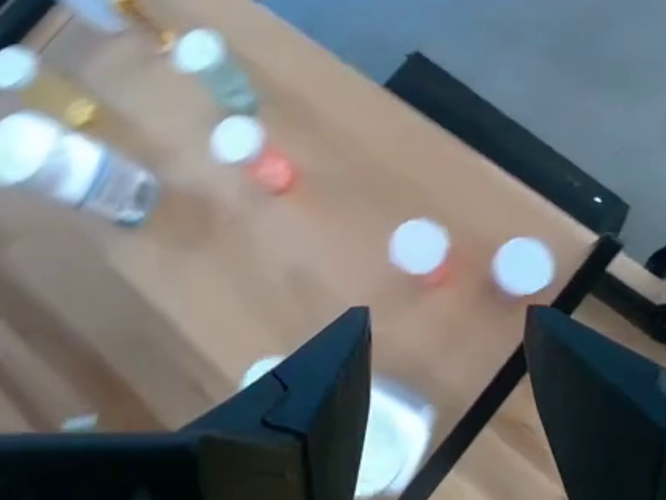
If this photo were printed on thin paper, held up to a light and viewed from the back, on which side would the white translucent bottle @ <41, 159> be: right or left? Answer in JSON. Answer: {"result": "right"}
Tap the white translucent bottle @ <41, 159> on its right side, camera view. Does the white translucent bottle @ <41, 159> end up closer or farther, relative to the orange-pink bottle @ <238, 143>? Answer in JSON. Answer: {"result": "farther"}
If you cut out the orange-pink bottle @ <238, 143> and the white cap @ <525, 259> and pasted them in a row reversing their left-to-right order, which would be leftmost, the orange-pink bottle @ <238, 143> or the white cap @ <525, 259>? Answer in JSON. Answer: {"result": "the white cap"}
With a gradient filter shading the lower part of the frame, which of the white translucent bottle @ <41, 159> or the white cap @ <525, 259> receives heavier shading? Answer in JSON. Answer: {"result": "the white cap"}
If this picture were projected onto a screen, which side would the white cap @ <525, 259> be on for the audience in front: left or right? Answer in JSON. Answer: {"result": "right"}
If the image is revealed gradually from the bottom up, which of the white translucent bottle @ <41, 159> or the white cap @ <525, 259> appears last? Answer in JSON. Answer: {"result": "the white translucent bottle"}
